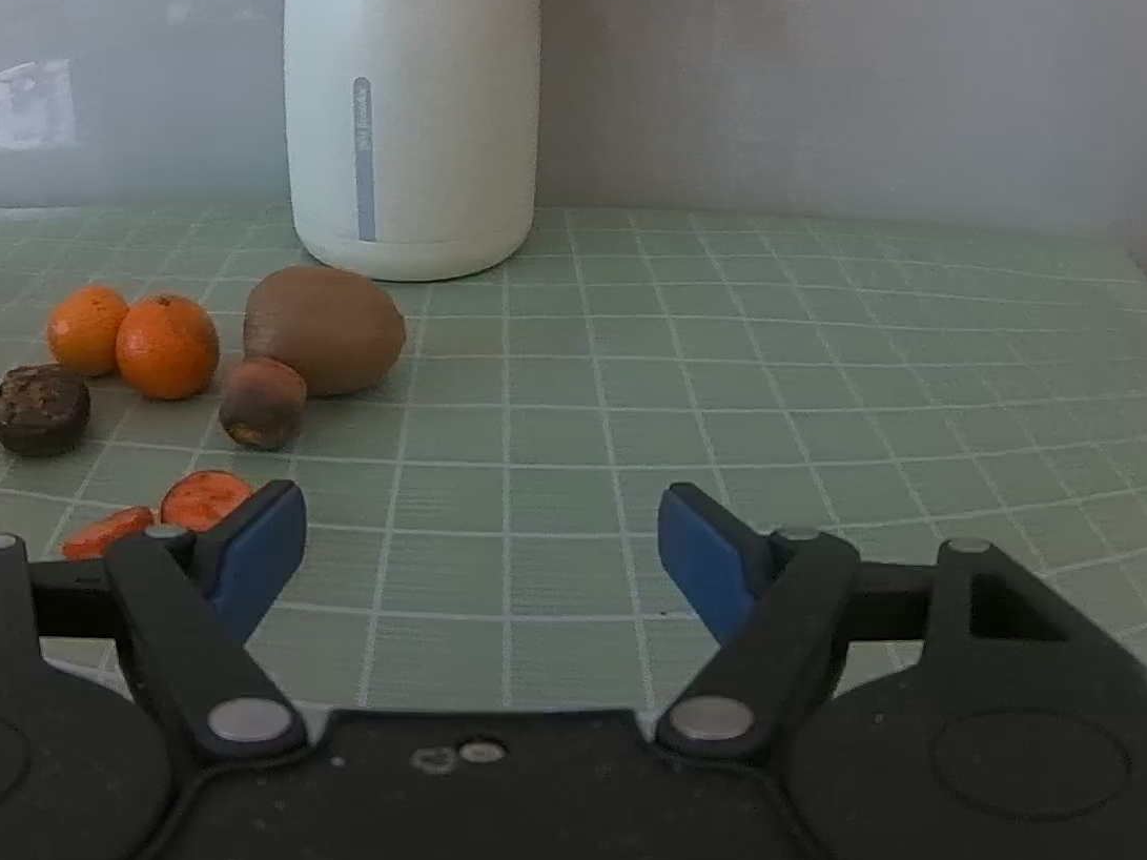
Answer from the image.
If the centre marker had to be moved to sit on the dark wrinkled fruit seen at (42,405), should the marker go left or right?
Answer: left
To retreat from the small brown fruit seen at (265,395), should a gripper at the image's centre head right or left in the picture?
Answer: right
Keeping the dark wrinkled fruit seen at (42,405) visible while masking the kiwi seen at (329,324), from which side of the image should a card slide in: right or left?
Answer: right
